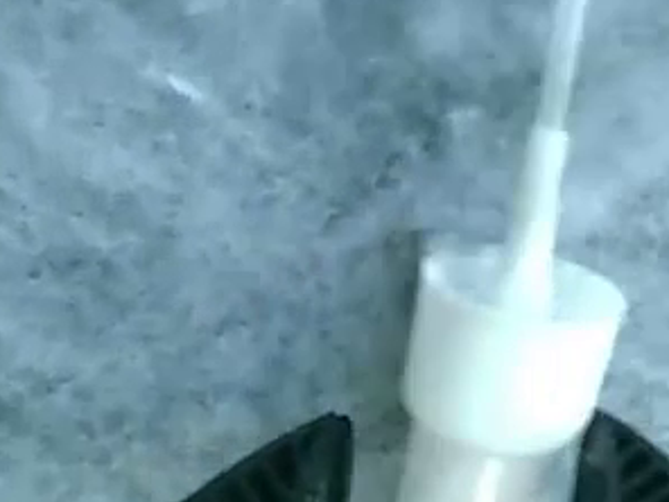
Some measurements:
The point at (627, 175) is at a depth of 0.121 metres.
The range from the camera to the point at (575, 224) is 0.123 metres.
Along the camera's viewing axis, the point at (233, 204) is 0.118 metres out.
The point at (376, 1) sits 0.113 metres from the camera.
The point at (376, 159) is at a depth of 0.118 metres.
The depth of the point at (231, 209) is 0.118 metres.
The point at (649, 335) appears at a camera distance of 0.128 metres.
